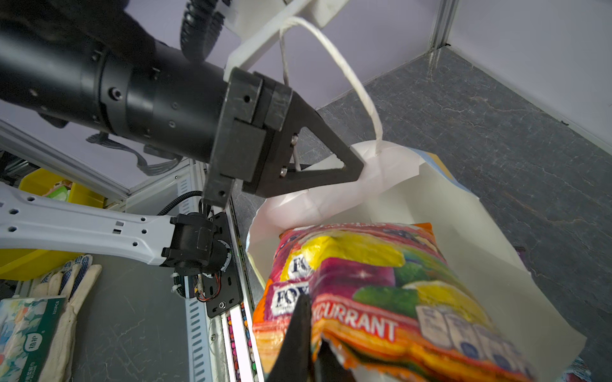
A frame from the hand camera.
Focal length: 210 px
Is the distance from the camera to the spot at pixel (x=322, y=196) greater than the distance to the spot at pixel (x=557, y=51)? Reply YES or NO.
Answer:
NO.
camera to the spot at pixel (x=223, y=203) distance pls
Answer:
0.11 metres.
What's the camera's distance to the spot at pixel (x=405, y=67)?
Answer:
0.61 metres.
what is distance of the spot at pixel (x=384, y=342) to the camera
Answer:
0.06 metres.
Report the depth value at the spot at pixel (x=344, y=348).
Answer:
0.06 metres.
